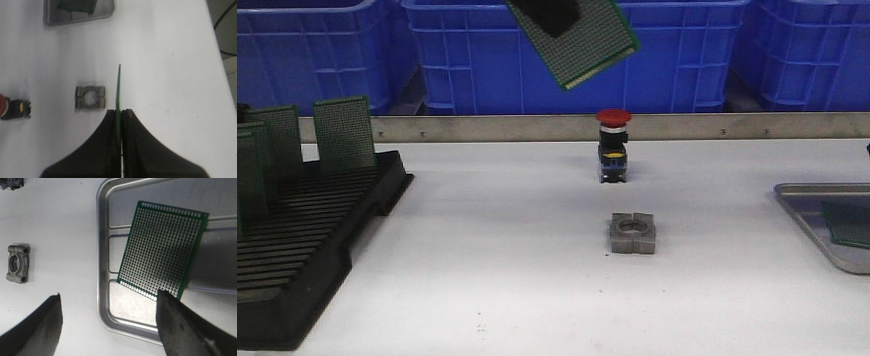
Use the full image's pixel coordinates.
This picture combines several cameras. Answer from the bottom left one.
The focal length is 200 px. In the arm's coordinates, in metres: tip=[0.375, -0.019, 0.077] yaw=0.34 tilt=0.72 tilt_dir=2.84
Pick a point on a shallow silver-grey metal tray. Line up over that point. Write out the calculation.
Shallow silver-grey metal tray: pixel (110, 212)
Going straight down, the gripper lands at: (155, 292)
Offset right in the picture: about -0.044 m
Offset up in the picture: about 0.075 m
Picture right, in the arm's axes = (cos(yaw), sin(yaw)) = (cos(0.34), sin(0.34)) = (0.943, 0.333)
Picture up, in the arm's axes = (-sin(yaw), cos(yaw)) = (-0.333, 0.943)
Move = offset right * picture right + offset up * picture up = -0.044 * (0.943, 0.333) + 0.075 * (-0.333, 0.943) = (-0.066, 0.056) m
Goal = tip + move = (0.375, -0.019) + (-0.066, 0.056) = (0.309, 0.037) m
Length of the move = sqrt((-0.066)^2 + 0.056^2) = 0.087 m
Lined up before the move (within 0.02 m)? 0.087 >= 0.02, so no
